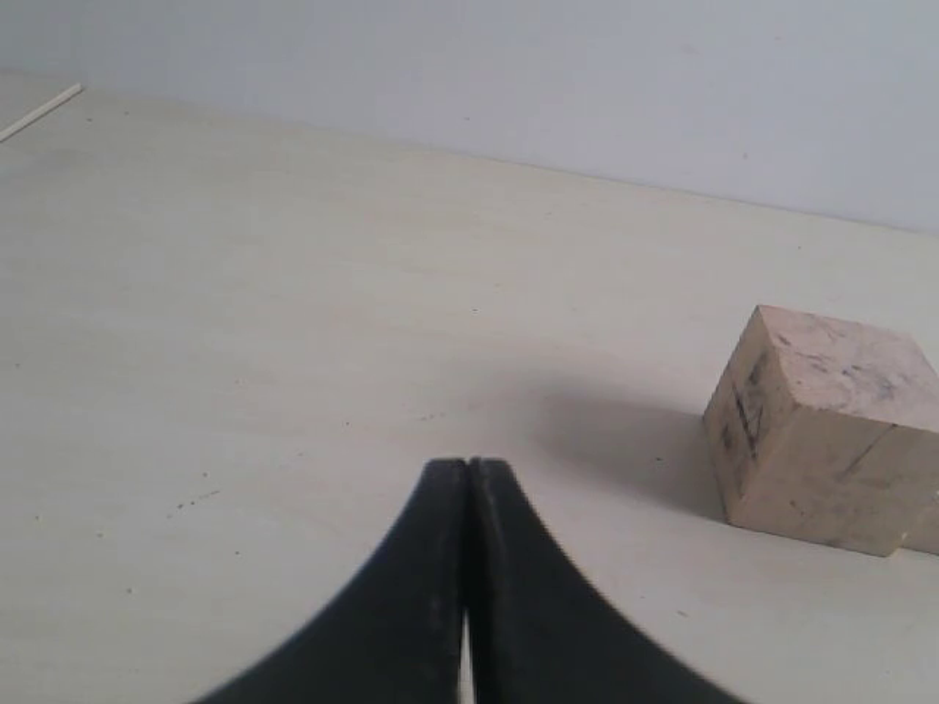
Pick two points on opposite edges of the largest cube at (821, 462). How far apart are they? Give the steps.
Actual size: about 10.4 cm
Edges: (806, 539), (850, 322)
Size in the image = sqrt((850 - 806)^2 + (539 - 322)^2) = 221 px
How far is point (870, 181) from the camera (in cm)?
64.4
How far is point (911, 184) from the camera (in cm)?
64.0
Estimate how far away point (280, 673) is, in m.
0.061
